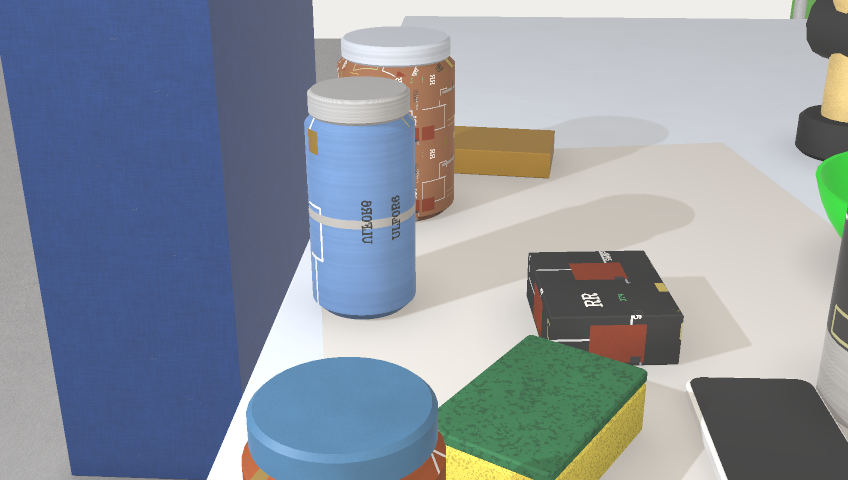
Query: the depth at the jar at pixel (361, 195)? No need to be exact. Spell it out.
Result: Fifty-seven centimetres.
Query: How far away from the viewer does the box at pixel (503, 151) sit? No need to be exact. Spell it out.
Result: Eighty-five centimetres.
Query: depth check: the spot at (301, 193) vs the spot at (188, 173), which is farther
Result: The spot at (301, 193).
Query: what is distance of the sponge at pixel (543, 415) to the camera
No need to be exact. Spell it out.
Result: Forty-five centimetres.
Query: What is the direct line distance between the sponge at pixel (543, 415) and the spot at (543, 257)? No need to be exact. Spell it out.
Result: Nineteen centimetres.
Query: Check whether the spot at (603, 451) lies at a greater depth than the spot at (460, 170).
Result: No.
